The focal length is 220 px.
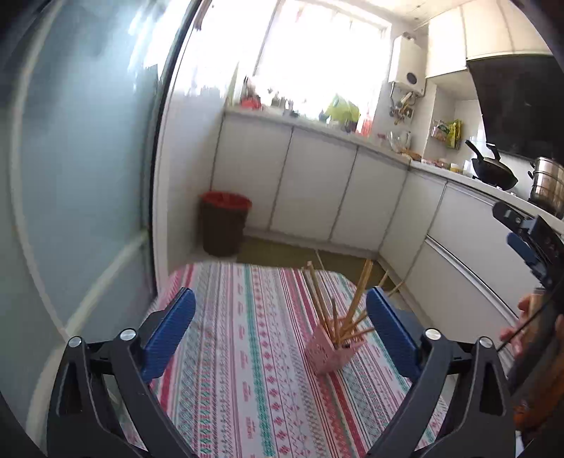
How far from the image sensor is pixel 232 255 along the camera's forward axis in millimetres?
1146

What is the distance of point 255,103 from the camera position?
1143 mm

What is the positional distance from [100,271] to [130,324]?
0.15m

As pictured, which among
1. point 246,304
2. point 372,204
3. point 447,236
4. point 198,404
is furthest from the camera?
point 372,204

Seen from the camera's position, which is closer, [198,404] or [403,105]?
[198,404]

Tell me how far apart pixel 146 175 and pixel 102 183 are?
115 millimetres

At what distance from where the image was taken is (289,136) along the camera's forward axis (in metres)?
1.13

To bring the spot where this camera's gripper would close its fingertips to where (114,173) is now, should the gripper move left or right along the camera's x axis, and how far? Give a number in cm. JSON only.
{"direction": "left", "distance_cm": 21.7}

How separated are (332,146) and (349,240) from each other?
628 millimetres

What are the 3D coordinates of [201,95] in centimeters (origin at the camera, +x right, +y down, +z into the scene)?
(-29.2, -48.9, 63.6)

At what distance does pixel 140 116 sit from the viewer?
0.23 m

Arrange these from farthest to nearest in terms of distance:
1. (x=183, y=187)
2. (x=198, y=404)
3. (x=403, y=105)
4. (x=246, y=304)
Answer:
(x=403, y=105)
(x=183, y=187)
(x=246, y=304)
(x=198, y=404)

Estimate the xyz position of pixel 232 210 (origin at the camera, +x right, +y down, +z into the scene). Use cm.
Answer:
(-23.3, -9.4, 99.7)

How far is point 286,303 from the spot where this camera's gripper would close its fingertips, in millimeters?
431

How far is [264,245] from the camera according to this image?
134.2 centimetres

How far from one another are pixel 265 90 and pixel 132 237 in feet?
5.40

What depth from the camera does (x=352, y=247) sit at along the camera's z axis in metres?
1.44

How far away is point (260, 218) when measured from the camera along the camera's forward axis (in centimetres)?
132.3

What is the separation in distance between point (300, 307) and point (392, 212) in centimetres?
111.6

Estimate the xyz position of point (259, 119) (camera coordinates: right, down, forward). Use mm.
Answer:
(-124, -608, 1079)

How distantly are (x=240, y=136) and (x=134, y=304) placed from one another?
1.04m

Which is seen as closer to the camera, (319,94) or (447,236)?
(447,236)

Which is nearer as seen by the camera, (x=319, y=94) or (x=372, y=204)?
(x=372, y=204)

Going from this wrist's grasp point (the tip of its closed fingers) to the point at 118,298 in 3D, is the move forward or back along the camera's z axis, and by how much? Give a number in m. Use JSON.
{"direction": "forward", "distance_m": 0.123}

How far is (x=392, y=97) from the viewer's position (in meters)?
1.44

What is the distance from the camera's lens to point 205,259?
105.7 centimetres

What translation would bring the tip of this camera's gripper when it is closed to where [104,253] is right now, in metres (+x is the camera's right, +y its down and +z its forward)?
(-0.234, -0.005, 0.086)
